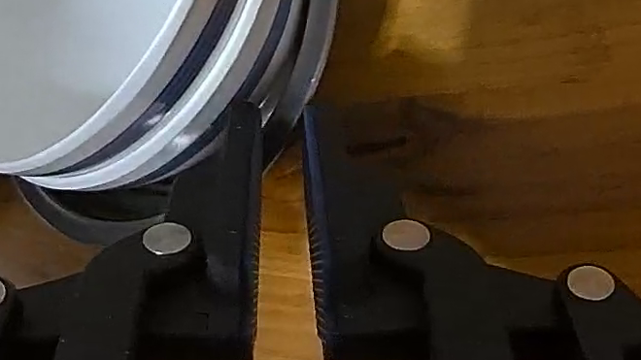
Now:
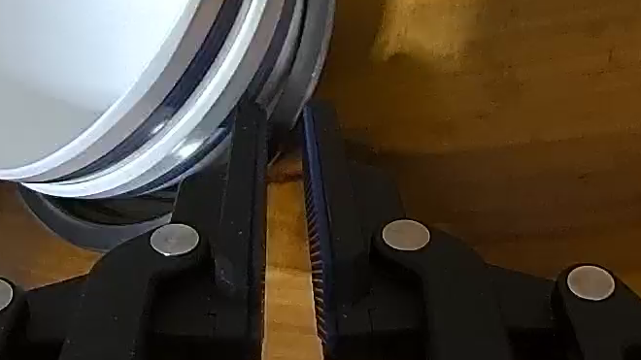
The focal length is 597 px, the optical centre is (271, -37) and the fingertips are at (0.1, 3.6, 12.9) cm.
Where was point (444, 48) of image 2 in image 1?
[529, 9]
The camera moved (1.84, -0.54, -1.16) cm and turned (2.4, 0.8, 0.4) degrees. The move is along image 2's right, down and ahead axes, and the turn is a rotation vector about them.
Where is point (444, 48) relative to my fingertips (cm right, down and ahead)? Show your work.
Same point in image 1: (529, 9)
Lens distortion: too large to triangulate
Estimated depth ≈ 15.9 cm
Right of the camera ≈ 4.8 cm
Down from the camera ≈ 2.3 cm
Offset = (right, down, depth) − fingertips = (4.8, 2.3, 15.9) − (0.1, 3.6, 12.9) = (4.7, -1.3, 3.0) cm
Is that point where the fingertips would close? no
